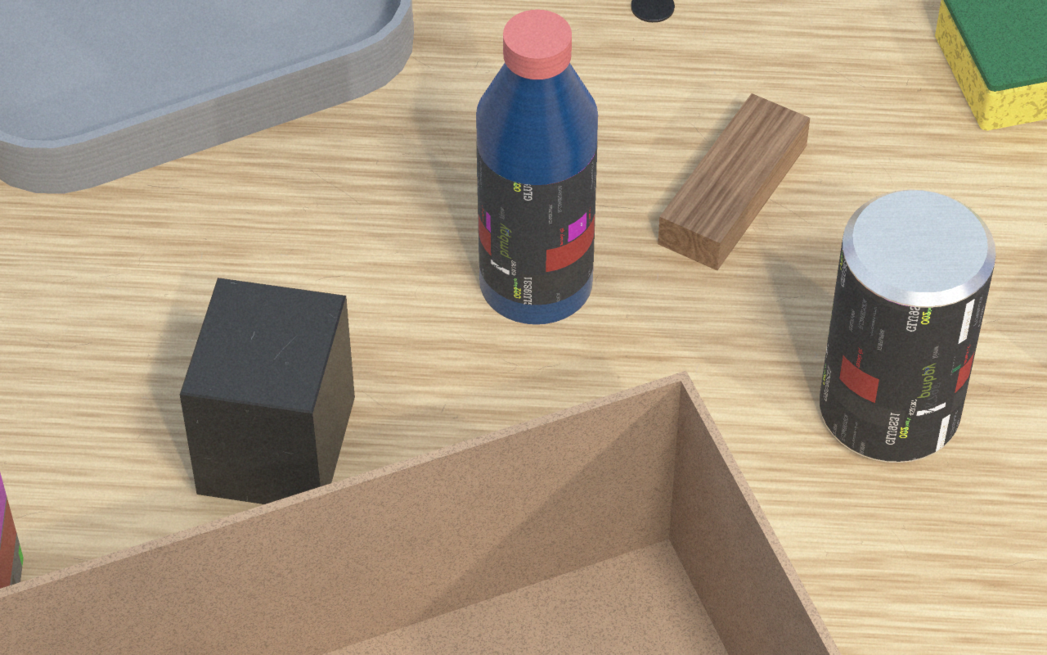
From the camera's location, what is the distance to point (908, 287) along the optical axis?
43.70 inches

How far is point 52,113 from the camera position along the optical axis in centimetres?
133.6

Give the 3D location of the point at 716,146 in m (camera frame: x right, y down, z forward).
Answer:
(0.096, -0.090, 1.298)

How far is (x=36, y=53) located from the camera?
1.36m

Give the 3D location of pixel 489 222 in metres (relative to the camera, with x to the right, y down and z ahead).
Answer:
(-0.016, -0.049, 1.211)

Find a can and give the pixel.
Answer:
(905, 324)

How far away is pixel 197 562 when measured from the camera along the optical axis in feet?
3.44

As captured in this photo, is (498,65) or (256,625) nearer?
(256,625)

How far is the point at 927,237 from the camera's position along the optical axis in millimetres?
1128

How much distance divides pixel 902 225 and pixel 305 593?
301mm

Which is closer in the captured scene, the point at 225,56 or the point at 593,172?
the point at 593,172

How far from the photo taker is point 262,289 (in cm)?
116.8

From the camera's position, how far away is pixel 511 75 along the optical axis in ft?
3.77

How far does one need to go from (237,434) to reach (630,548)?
0.18 m

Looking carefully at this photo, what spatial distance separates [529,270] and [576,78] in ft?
0.35

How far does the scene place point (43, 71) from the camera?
4.444ft

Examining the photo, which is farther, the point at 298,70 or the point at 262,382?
the point at 298,70

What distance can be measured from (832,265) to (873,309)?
6.15 inches
